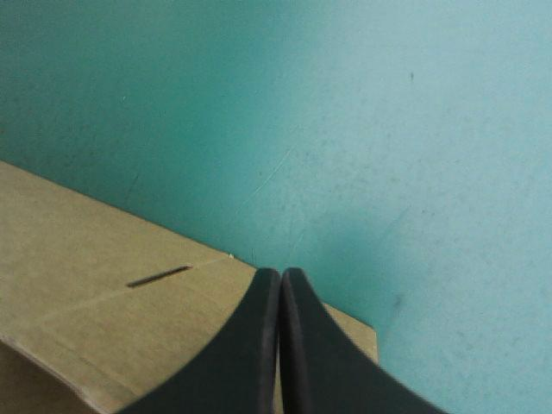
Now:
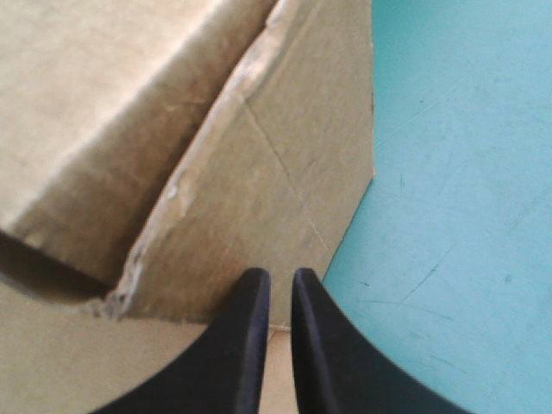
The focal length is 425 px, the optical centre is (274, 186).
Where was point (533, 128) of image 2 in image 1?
[357, 195]
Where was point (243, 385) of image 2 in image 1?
on the gripper
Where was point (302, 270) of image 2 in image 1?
on the gripper
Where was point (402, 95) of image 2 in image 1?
[244, 176]
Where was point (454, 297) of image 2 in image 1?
hidden
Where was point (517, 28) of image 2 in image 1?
[338, 90]
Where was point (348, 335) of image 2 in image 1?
on the gripper
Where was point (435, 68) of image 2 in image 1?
[269, 144]
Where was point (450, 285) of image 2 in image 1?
hidden
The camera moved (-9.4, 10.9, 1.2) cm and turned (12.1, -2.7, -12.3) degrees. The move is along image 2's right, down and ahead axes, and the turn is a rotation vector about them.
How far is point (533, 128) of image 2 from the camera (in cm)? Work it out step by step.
In image 1: (357, 195)
Lens distortion: small
Without the rotation = (357, 195) rotated by (-12.1, 2.7, 12.3) degrees = (367, 307)
Shift in y = 307 - 128 = 179 px
Pixels from centre = 307 - 186 = 121 px
Depth = (focal length × move down - pixels from centre × move ahead) / shift = (425 × 10.9 - 121 × 1.2) / 179 = (4632.5 - 145.2) / 179 = 4487.3 / 179 = 25.1 cm
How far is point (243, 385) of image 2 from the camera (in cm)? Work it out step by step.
In image 1: it moves with the camera, so can't triangulate
Estimated depth ≈ 6.7 cm
